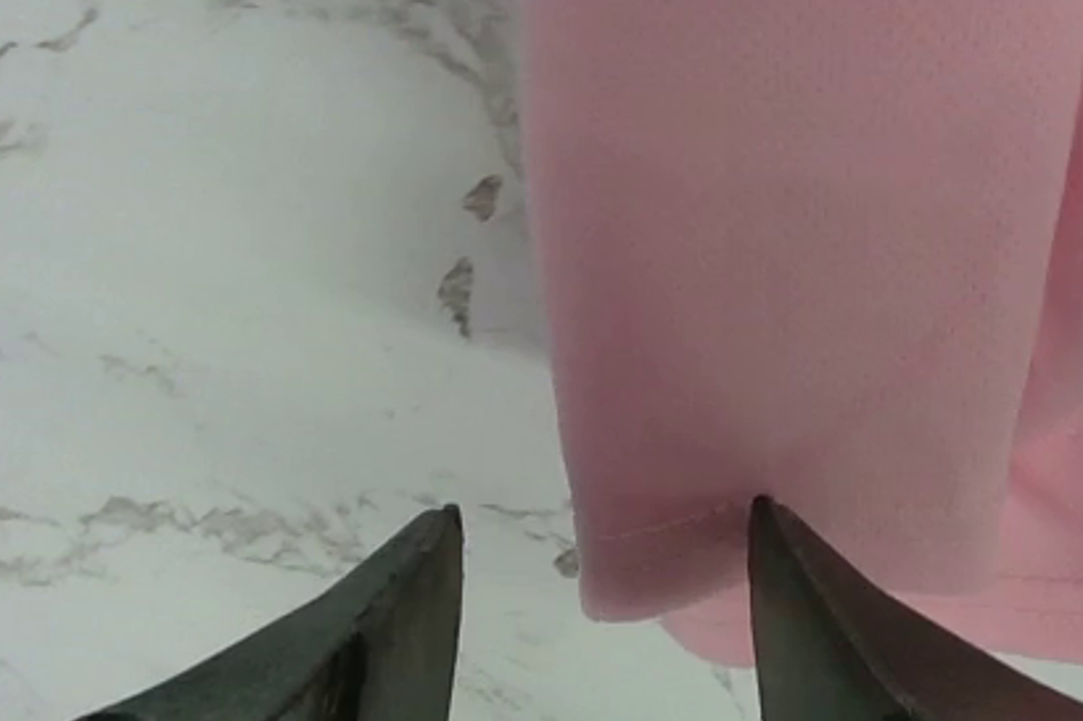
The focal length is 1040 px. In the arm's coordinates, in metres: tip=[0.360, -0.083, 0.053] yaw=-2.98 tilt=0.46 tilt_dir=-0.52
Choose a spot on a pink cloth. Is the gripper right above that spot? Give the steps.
Pink cloth: at (983, 99)
Going straight down, the gripper lands at: (608, 511)
Gap right in the picture ≈ 0.040 m
Gap up in the picture ≈ 0.061 m
Picture right, in the arm's axes = (cos(yaw), sin(yaw)) = (cos(-2.98), sin(-2.98)) = (-0.987, -0.161)
Picture up, in the arm's axes = (-sin(yaw), cos(yaw)) = (0.161, -0.987)
Move = gap right * picture right + gap up * picture up = 0.040 * (-0.987, -0.161) + 0.061 * (0.161, -0.987) = (-0.030, -0.067) m
Target = tip + move = (0.360, -0.083) + (-0.030, -0.067) = (0.330, -0.150) m
Distance to move = sqrt((-0.030)^2 + (-0.067)^2) = 0.073 m
Lined up (within 0.02 m)? 0.073 >= 0.02, so no
